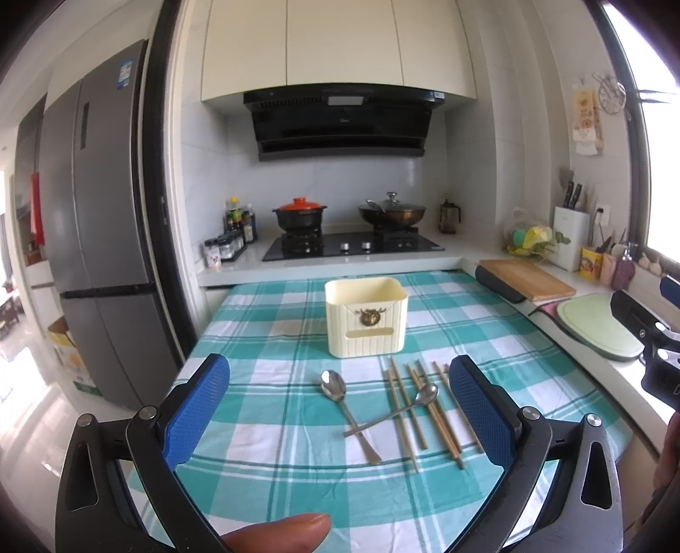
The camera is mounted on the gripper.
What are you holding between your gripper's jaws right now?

Nothing, the jaws are open and empty.

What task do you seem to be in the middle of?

It looks like the spoons and chopsticks are being tidied into the cream container.

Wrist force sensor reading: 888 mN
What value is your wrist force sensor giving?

My wrist force sensor reads 888 mN.

farther from camera: the spot at pixel (490,149) or the teal checked tablecloth seen at (272,443)?

spot at pixel (490,149)

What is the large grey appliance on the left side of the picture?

It is a refrigerator.

